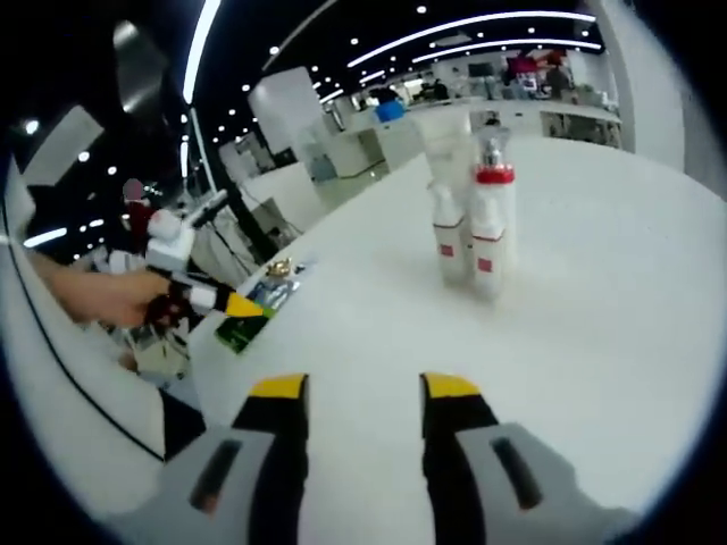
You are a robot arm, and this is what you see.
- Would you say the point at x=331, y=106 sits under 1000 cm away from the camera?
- yes
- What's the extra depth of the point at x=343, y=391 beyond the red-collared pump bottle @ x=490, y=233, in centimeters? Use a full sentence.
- Subtracting the depth of the red-collared pump bottle @ x=490, y=233 from that of the point at x=343, y=391 gives 3.2 cm.
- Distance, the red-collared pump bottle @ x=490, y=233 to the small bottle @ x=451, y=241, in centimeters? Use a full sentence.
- The Euclidean distance from the red-collared pump bottle @ x=490, y=233 to the small bottle @ x=451, y=241 measures 5.2 cm.
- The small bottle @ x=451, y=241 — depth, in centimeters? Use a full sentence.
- The z-distance from the camera to the small bottle @ x=451, y=241 is 23.1 cm.
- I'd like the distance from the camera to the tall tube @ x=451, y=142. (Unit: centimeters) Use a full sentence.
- The estimated depth of the tall tube @ x=451, y=142 from the camera is 19.4 cm.
